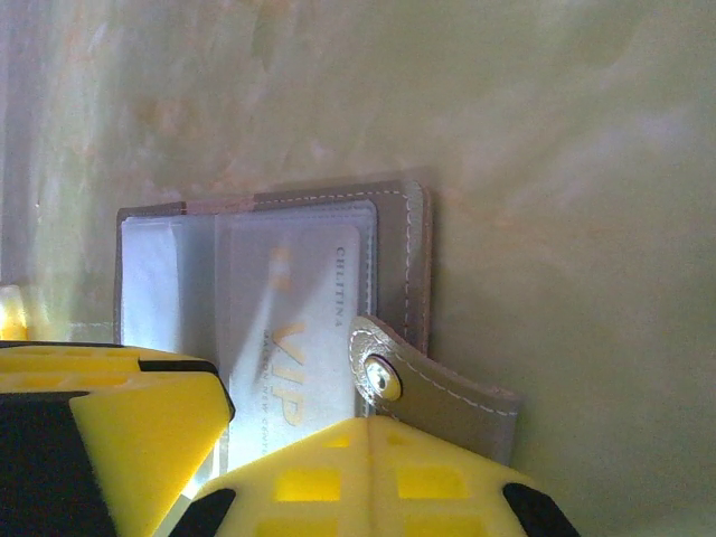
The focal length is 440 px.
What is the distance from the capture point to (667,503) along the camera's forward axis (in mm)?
64

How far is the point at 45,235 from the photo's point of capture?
296 millimetres

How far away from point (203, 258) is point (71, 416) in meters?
0.060

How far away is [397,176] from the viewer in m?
0.097

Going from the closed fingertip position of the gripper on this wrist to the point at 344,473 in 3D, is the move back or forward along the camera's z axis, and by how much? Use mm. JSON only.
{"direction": "back", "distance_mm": 24}

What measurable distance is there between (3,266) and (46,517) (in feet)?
1.363

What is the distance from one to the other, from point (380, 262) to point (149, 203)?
0.433ft

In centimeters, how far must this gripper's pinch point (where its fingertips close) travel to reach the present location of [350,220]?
4.8

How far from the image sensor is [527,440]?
78 mm

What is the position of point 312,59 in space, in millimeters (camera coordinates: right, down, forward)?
(-13, -56, 115)

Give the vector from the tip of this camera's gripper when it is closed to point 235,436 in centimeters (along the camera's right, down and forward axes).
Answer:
(-3.8, 1.2, 3.2)

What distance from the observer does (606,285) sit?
70 millimetres

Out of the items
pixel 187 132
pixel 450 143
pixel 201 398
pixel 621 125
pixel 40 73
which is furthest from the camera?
pixel 40 73

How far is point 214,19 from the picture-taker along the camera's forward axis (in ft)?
0.486

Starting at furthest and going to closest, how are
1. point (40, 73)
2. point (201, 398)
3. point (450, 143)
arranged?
point (40, 73)
point (201, 398)
point (450, 143)

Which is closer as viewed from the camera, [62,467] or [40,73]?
[62,467]

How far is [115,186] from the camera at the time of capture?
20.9 centimetres

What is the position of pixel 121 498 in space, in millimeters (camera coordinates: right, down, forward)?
(-49, 47, 88)

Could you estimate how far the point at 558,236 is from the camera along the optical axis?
0.074 metres

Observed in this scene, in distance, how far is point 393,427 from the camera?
0.084m

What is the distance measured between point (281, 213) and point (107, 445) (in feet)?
0.213

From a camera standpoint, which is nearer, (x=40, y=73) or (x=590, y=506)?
(x=590, y=506)

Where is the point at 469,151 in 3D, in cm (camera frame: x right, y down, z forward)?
(2.1, -2.3, 8.5)

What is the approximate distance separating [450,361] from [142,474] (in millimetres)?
70

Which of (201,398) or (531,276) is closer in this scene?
(531,276)

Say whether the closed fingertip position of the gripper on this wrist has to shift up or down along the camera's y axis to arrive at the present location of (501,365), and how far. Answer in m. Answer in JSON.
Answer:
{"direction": "up", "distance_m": 0.019}
